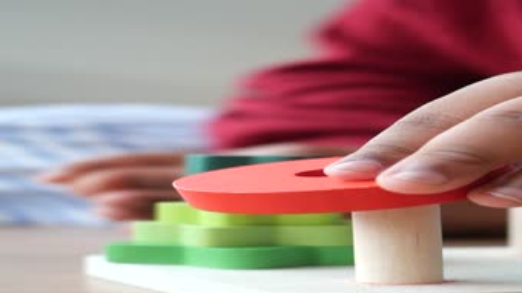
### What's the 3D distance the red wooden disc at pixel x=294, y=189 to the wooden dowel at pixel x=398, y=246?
2.9 cm

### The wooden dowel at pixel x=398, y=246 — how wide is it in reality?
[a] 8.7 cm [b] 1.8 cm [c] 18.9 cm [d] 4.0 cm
[b]

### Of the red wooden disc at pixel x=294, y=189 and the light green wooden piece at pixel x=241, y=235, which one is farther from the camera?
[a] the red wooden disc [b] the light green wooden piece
[b]

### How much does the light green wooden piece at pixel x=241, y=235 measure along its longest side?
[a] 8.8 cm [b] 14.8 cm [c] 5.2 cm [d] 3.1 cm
[c]

